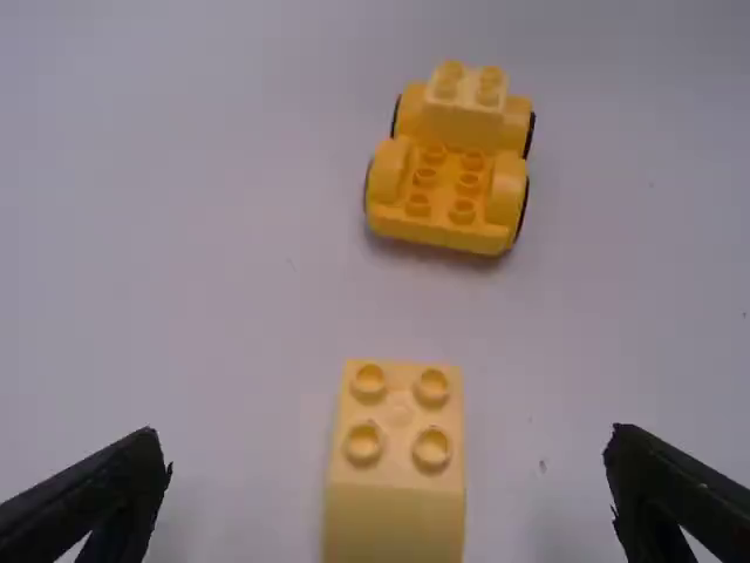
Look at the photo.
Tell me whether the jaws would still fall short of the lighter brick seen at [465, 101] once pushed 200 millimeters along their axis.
no
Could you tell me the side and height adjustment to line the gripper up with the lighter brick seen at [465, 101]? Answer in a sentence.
The planar move that aligns the end effector with the lighter brick seen at [465, 101] is 31 millimeters right and 59 millimeters up.
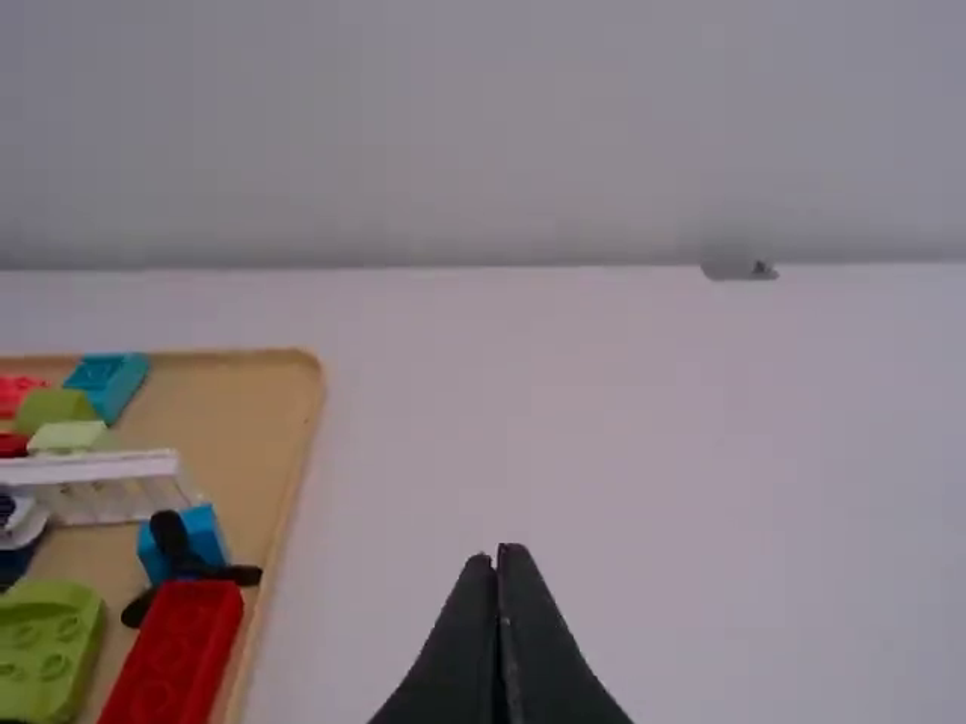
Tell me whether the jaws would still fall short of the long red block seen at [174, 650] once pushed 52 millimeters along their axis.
yes
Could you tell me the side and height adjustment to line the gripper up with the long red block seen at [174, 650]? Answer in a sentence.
The planar move that aligns the end effector with the long red block seen at [174, 650] is 128 millimeters left and 130 millimeters down.
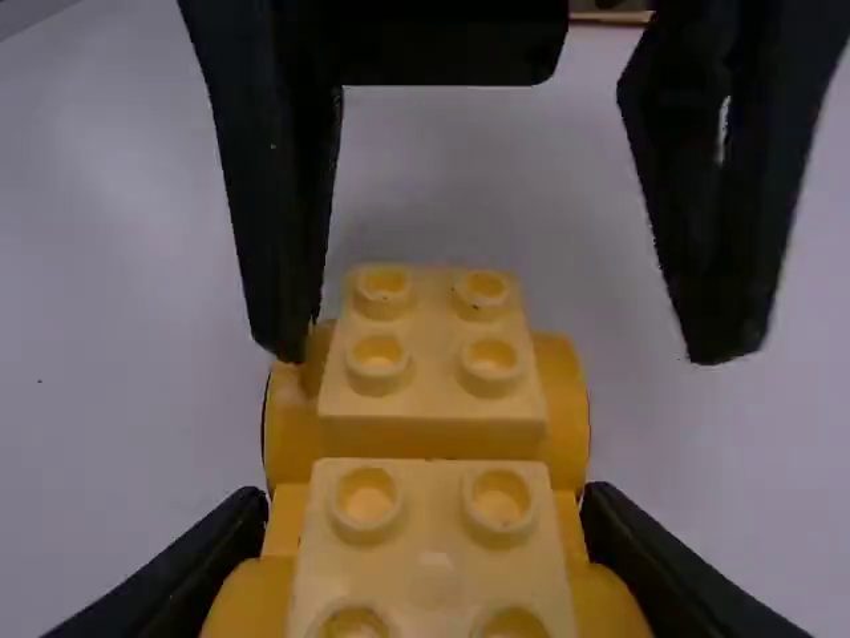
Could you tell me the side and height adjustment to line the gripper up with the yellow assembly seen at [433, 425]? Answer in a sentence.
The planar move that aligns the end effector with the yellow assembly seen at [433, 425] is 0 millimeters right and 26 millimeters up.
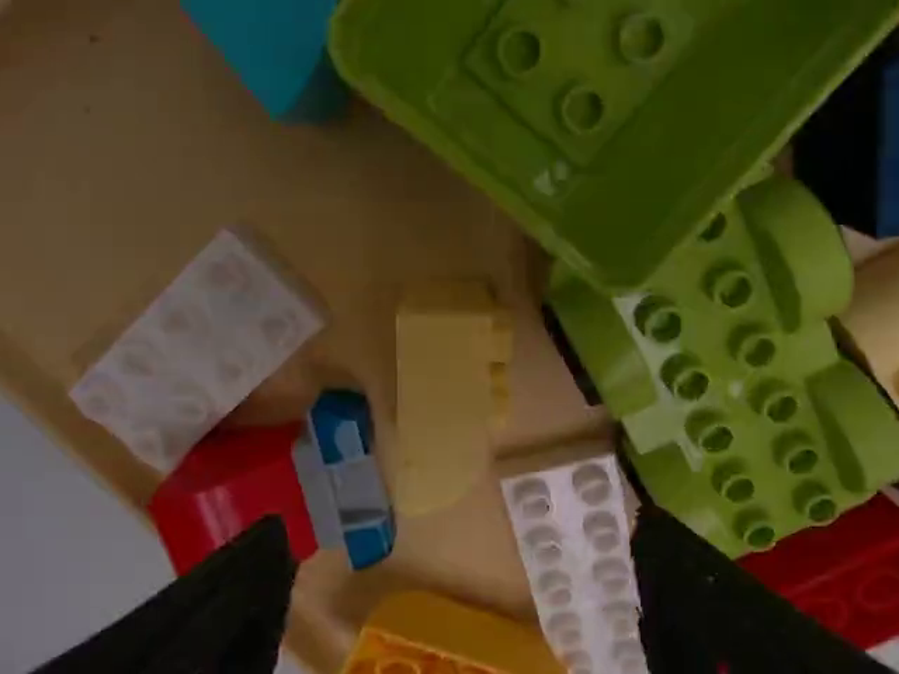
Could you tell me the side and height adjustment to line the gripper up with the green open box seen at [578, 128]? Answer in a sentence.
The planar move that aligns the end effector with the green open box is 23 millimeters right and 63 millimeters up.
